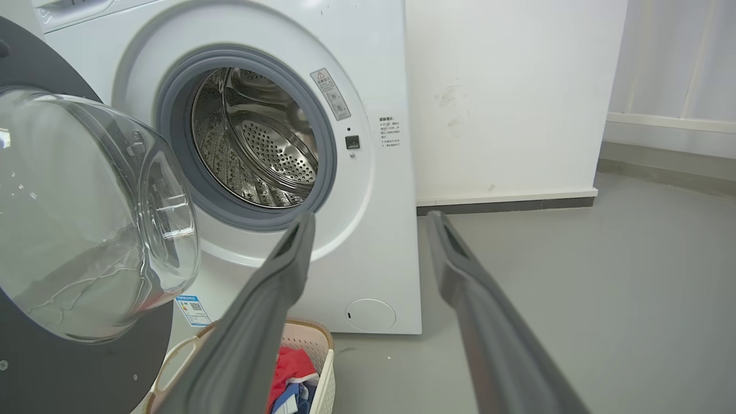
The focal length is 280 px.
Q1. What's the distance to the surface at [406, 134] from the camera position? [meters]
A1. 0.434 m.

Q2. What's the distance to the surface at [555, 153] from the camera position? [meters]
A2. 0.985 m.

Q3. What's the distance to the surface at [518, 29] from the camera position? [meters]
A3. 0.834 m.

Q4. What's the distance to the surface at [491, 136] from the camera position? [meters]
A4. 0.990 m.

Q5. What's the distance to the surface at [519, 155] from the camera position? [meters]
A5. 1.005 m.

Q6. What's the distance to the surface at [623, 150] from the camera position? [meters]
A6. 1.297 m.

